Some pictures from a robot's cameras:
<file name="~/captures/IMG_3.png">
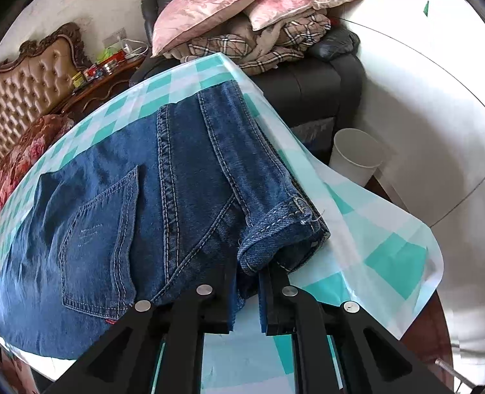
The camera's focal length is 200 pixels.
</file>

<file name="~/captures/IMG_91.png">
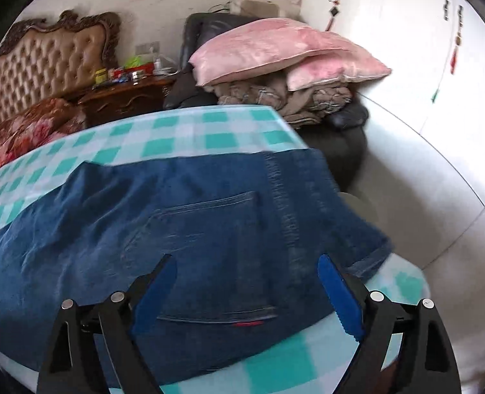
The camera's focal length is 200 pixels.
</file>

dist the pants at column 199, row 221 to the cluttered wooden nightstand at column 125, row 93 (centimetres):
100.6
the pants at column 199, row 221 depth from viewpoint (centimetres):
19.3
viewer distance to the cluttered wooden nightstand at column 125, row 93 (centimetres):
79.7
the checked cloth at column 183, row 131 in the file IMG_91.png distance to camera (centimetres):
36.1
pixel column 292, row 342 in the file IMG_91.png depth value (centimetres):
12.7
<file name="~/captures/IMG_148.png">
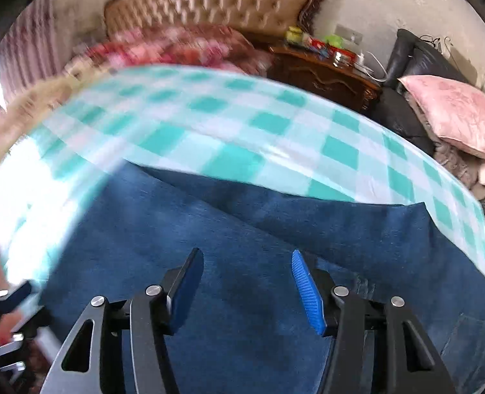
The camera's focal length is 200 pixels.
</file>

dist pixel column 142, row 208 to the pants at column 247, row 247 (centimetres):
10.5
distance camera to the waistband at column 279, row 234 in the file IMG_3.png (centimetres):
9.9
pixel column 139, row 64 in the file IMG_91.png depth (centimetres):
91.9
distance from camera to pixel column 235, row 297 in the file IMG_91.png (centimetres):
14.5
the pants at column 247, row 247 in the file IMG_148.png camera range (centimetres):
14.7
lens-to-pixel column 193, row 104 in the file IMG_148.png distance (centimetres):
30.0
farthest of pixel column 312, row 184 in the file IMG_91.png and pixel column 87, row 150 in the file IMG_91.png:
pixel column 87, row 150 in the file IMG_91.png
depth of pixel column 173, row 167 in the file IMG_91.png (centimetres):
24.1
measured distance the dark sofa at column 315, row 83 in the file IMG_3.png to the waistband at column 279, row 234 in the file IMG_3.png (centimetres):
66.5
